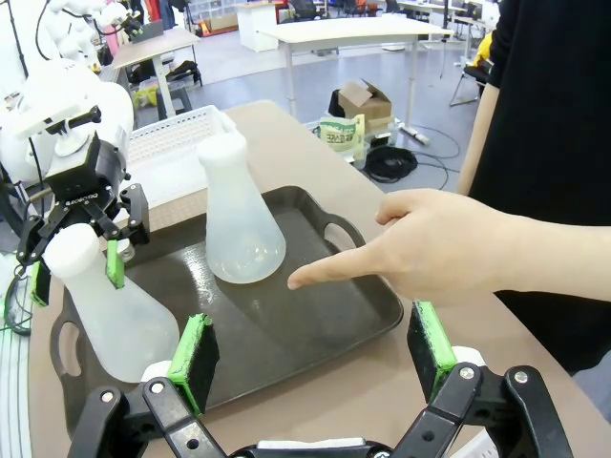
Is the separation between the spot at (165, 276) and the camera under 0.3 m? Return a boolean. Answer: false
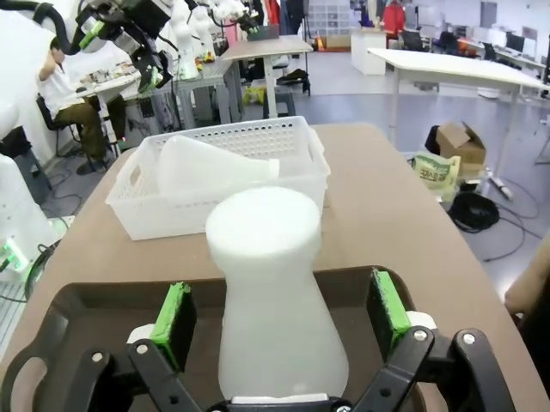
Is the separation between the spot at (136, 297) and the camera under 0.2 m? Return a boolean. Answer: false
